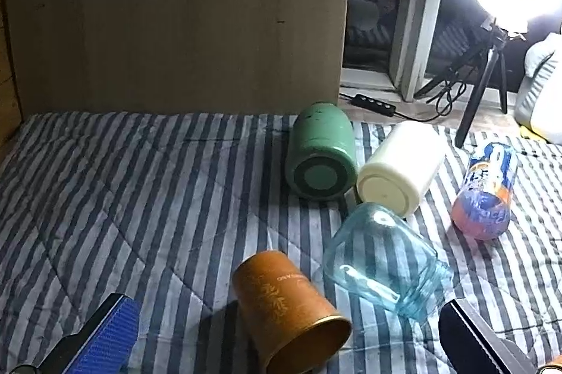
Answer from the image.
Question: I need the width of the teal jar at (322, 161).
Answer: approx. 6.9 centimetres

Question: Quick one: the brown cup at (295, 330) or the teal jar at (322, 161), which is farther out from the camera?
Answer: the teal jar

